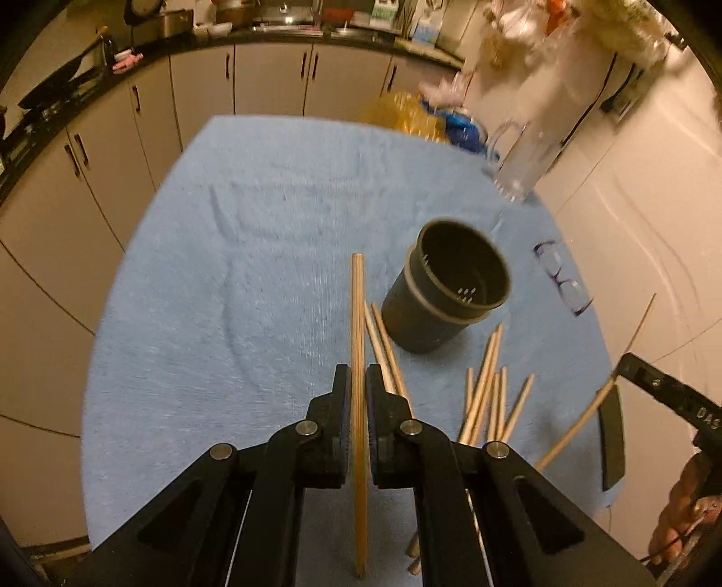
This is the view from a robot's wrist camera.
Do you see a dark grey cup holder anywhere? yes
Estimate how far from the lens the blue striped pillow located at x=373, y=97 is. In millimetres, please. not in frame
